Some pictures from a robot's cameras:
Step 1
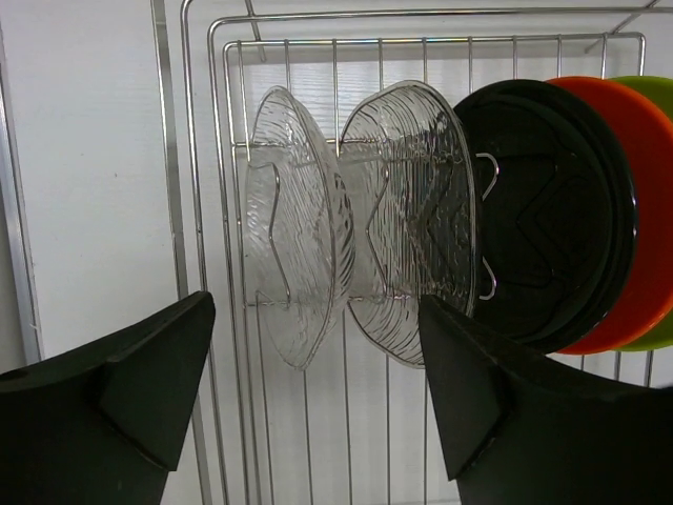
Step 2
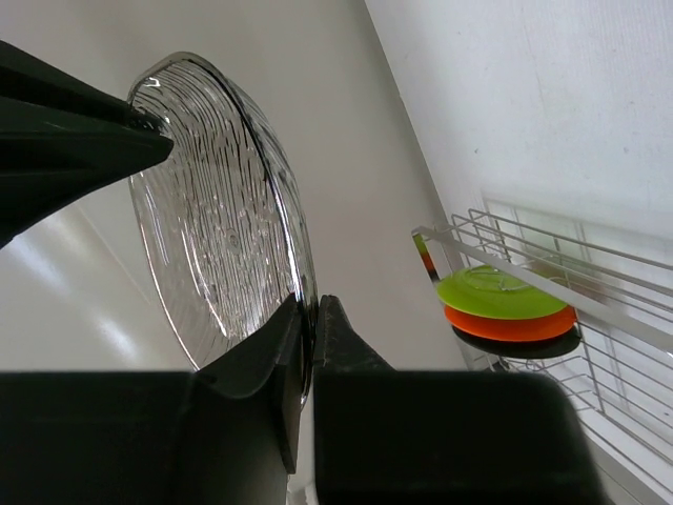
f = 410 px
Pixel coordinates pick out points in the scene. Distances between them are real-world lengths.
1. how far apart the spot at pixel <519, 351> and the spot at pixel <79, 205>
632mm
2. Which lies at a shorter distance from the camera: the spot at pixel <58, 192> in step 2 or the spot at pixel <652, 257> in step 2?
The spot at pixel <58, 192> in step 2
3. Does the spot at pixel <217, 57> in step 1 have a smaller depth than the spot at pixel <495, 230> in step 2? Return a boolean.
True
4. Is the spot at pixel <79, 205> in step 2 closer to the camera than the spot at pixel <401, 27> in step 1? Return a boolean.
False
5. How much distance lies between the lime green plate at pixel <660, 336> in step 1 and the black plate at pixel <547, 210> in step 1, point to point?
83mm
